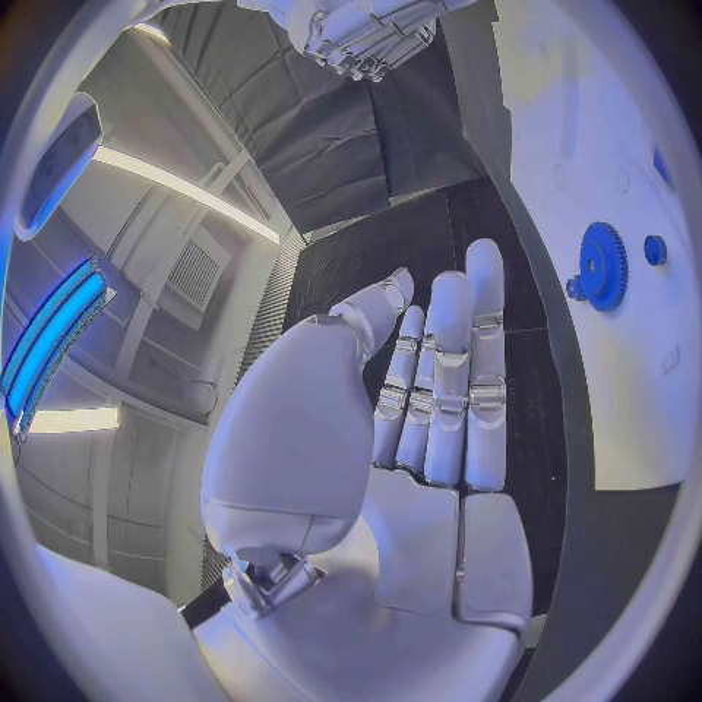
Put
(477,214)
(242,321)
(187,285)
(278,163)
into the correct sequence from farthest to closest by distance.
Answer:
1. (242,321)
2. (187,285)
3. (278,163)
4. (477,214)

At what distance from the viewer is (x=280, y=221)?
6.341 ft

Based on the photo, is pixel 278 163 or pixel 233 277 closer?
pixel 278 163

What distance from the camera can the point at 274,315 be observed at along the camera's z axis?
1236 millimetres

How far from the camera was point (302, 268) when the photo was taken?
1.240 m

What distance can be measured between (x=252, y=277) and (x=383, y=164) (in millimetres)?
1582

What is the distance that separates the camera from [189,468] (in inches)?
43.88

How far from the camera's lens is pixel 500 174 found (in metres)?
0.269

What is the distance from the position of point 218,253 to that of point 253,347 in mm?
1025

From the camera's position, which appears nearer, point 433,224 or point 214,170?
point 433,224

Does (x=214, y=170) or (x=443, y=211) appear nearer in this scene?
(x=443, y=211)

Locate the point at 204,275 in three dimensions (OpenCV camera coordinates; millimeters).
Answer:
(-1367, -558, 1443)

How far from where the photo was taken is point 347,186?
996 mm

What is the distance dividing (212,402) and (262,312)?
2.197 ft

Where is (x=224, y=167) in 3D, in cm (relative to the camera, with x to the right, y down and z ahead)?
(-144.0, -163.3, 154.8)

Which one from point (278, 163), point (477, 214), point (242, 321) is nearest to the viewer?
point (477, 214)

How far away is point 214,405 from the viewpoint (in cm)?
124.1

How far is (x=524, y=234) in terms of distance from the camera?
236 mm

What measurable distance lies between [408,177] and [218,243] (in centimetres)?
175.4

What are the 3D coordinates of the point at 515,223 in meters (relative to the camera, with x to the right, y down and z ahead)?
(0.289, -0.188, 0.262)

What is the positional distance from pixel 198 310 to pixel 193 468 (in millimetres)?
1046

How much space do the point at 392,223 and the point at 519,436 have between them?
0.966 metres

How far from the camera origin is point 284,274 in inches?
52.97
